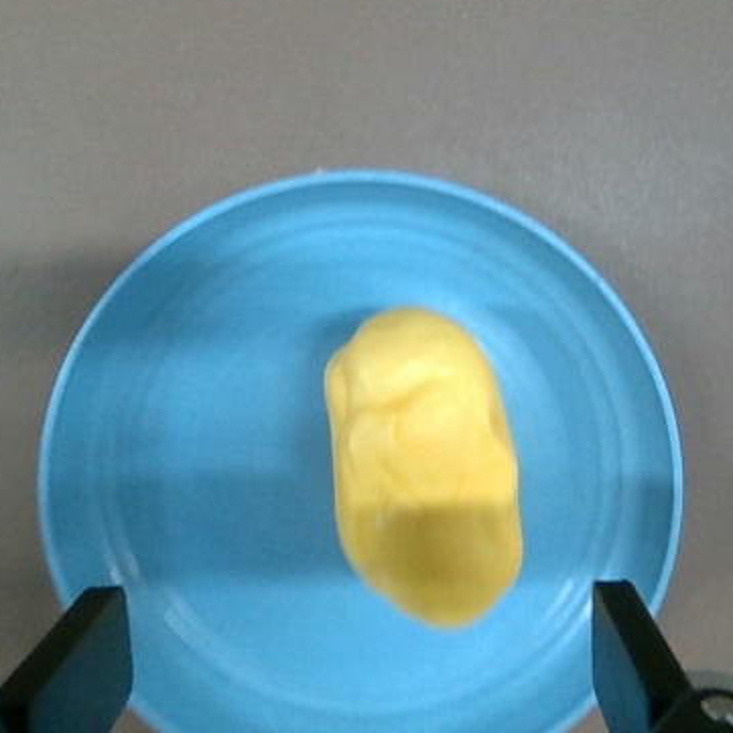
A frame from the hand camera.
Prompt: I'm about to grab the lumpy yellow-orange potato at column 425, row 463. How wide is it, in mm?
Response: 51 mm

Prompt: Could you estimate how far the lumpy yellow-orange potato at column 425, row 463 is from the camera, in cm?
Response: 21.1 cm

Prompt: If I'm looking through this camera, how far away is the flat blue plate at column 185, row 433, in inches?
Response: 10.0 in

